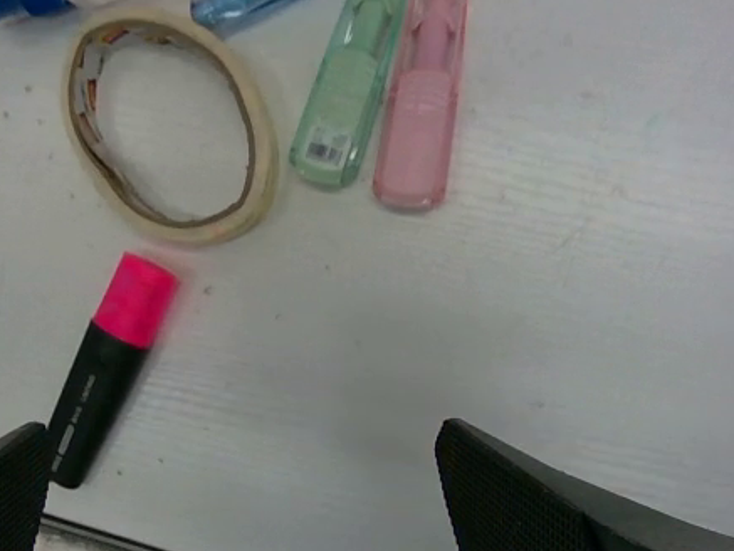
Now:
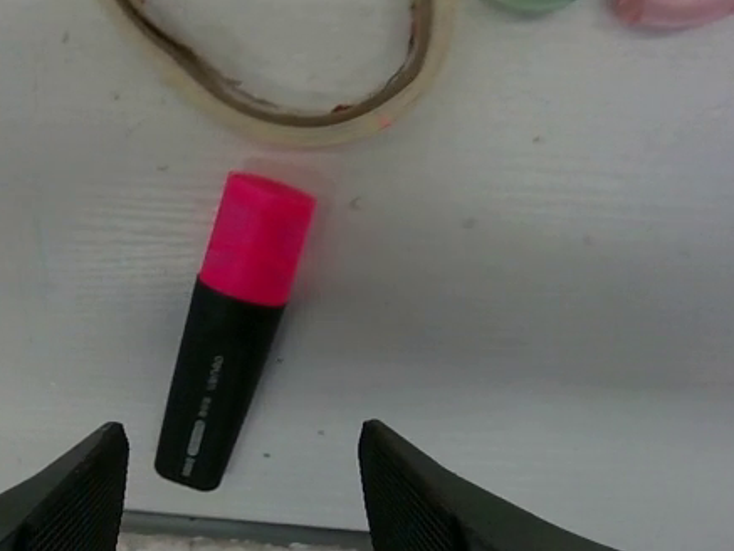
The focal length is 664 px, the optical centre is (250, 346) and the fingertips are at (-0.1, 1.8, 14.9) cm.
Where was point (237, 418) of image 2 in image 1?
[101, 432]
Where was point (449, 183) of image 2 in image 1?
[267, 286]
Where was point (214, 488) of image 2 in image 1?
[74, 487]
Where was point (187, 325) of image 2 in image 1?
[78, 352]
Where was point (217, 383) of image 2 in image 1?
[88, 397]
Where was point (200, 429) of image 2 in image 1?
[70, 432]
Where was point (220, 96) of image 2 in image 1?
[126, 201]
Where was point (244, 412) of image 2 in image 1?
[107, 428]
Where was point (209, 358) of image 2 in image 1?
[86, 377]
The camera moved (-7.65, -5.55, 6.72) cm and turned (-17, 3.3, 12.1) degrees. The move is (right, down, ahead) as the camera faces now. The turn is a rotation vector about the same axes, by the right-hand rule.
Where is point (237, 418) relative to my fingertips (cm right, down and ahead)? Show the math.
Match in image 1: (101, 432)
Lens distortion: small
Without the rotation = (101, 432) rotated by (17, -3.3, -12.1) degrees = (61, 269)
Parallax in x = 61 - 237 = -176 px
Pixels from centre = 61 - 250 = -189 px
Depth = (focal length × move right - pixels from centre × move ahead) / parallax = (664 × (-7.65) - (-189) × 6.72) / (-176) = (-5079.6 - (-1270.08)) / (-176) = -3809.52 / (-176) = 21.6 cm
Right of the camera = (x - centre x) × depth / focal length = (237 - 250) × 21.6 / 664 = -0.4 cm
Down from the camera = (y - centre y) × depth / focal length = (418 - 346) × 21.6 / 664 = 2.3 cm
Offset = (right, down, depth) - fingertips = (-0.4, 2.3, 21.6) - (-0.1, 1.8, 14.9) = (-0.3, 0.5, 6.7) cm
Between the fingers? no
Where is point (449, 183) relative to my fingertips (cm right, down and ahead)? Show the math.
Match in image 1: (267, 286)
Lens distortion: small
Without the rotation = (267, 286) rotated by (17, -3.3, -12.1) degrees = (193, 79)
Parallax in x = 193 - 449 = -256 px
Pixels from centre = 193 - 250 = -57 px
Depth = (focal length × move right - pixels from centre × move ahead) / parallax = (664 × (-7.65) - (-57) × 6.72) / (-256) = (-5079.6 - (-383.04)) / (-256) = -4696.56 / (-256) = 18.3 cm
Right of the camera = (x - centre x) × depth / focal length = (449 - 250) × 18.3 / 664 = 5.5 cm
Down from the camera = (y - centre y) × depth / focal length = (183 - 346) × 18.3 / 664 = -4.5 cm
Offset = (right, down, depth) - fingertips = (5.5, -4.5, 18.3) - (-0.1, 1.8, 14.9) = (5.6, -6.3, 3.4) cm
Between the fingers? no
